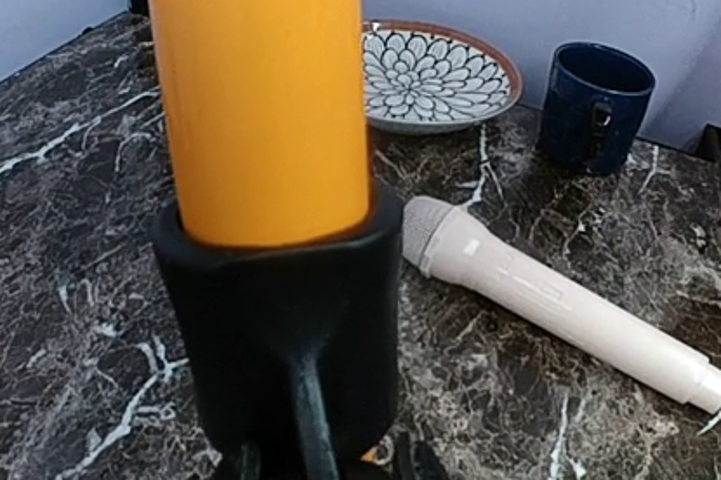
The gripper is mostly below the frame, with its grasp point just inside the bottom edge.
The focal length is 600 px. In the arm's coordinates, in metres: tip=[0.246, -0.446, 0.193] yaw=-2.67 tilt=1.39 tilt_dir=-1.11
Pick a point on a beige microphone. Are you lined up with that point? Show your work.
Beige microphone: pixel (456, 251)
Going straight down, the gripper lands at: (329, 470)
Gap right in the picture ~ 0.086 m
Gap up in the picture ~ 0.206 m
Picture right, in the arm's axes = (cos(yaw), sin(yaw)) = (cos(-2.67), sin(-2.67)) = (-0.891, -0.454)
Picture up, in the arm's axes = (-sin(yaw), cos(yaw)) = (0.454, -0.891)
Move = gap right * picture right + gap up * picture up = 0.086 * (-0.891, -0.454) + 0.206 * (0.454, -0.891) = (0.017, -0.223) m
New position = tip + move = (0.246, -0.446) + (0.017, -0.223) = (0.263, -0.669) m
Length of the move = sqrt(0.017**2 + (-0.223)**2) = 0.224 m
Lined up (within 0.02 m)? 0.224 >= 0.02, so no
